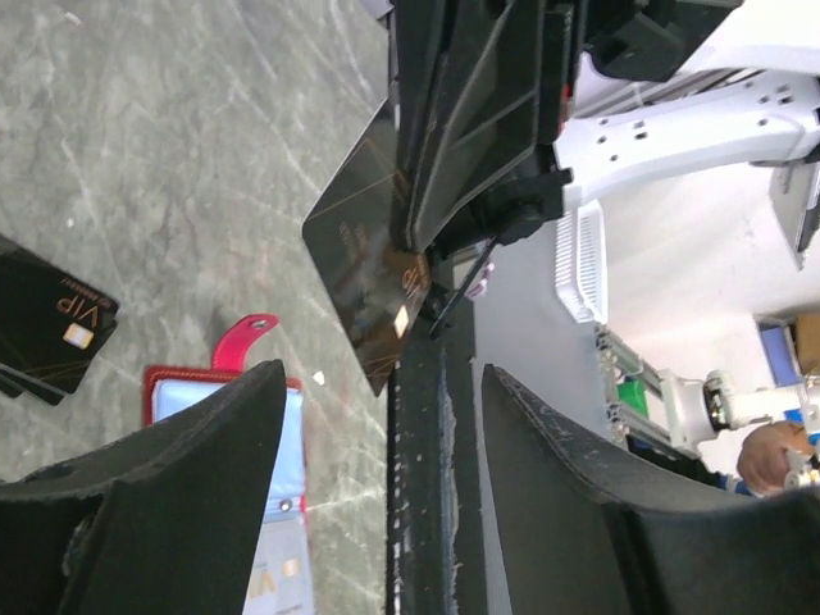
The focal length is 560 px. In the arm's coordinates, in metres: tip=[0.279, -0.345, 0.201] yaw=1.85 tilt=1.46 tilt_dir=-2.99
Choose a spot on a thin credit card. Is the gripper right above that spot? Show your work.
Thin credit card: at (373, 276)
Going straight down, the gripper lands at: (89, 474)
Gap right in the picture ≈ 0.002 m
Gap up in the picture ≈ 0.036 m
Picture right, in the arm's axes = (cos(yaw), sin(yaw)) = (cos(1.85), sin(1.85)) = (-0.276, 0.961)
Picture up, in the arm's axes = (-sin(yaw), cos(yaw)) = (-0.961, -0.276)
Move = gap right × picture right + gap up × picture up = 0.002 × (-0.276, 0.961) + 0.036 × (-0.961, -0.276) = (-0.035, -0.008) m
Goal = tip + move = (0.279, -0.345) + (-0.035, -0.008) = (0.244, -0.353) m
Length of the move = √((-0.035)² + (-0.008)²) = 0.036 m
Lined up (within 0.02 m)? 0.036 ≥ 0.02, so no
